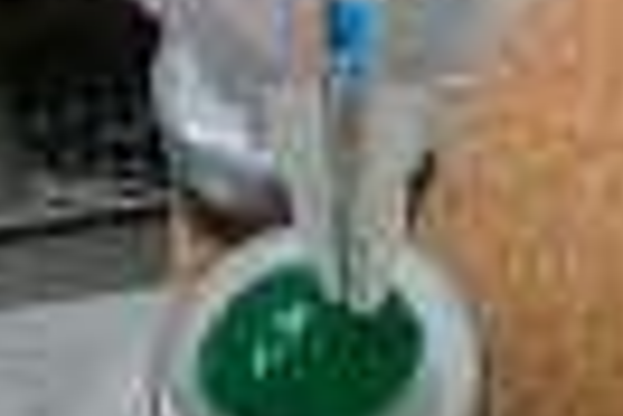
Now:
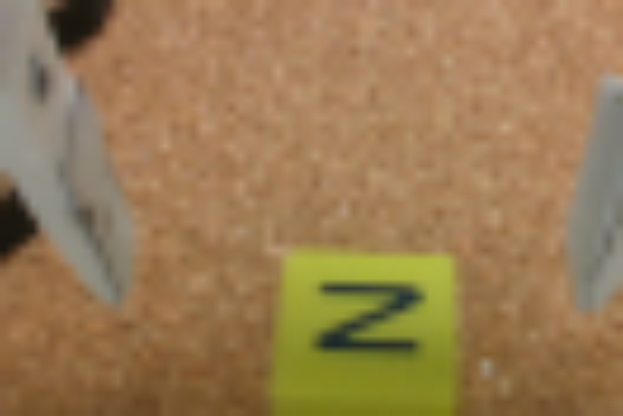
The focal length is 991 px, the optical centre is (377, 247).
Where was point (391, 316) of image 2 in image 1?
out of view
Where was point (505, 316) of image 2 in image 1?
out of view
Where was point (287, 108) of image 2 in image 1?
[591, 9]
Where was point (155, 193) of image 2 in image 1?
[517, 109]
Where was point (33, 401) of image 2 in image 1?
[516, 303]
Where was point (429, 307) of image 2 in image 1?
out of view
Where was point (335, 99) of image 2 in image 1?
out of view
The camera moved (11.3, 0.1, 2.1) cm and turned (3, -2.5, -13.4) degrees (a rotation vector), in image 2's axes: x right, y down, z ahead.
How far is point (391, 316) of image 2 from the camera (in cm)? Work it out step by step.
In image 1: out of view, so can't triangulate
Depth ≈ 19.3 cm
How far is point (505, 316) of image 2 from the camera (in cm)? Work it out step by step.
In image 1: out of view, so can't triangulate
Depth ≈ 23.4 cm
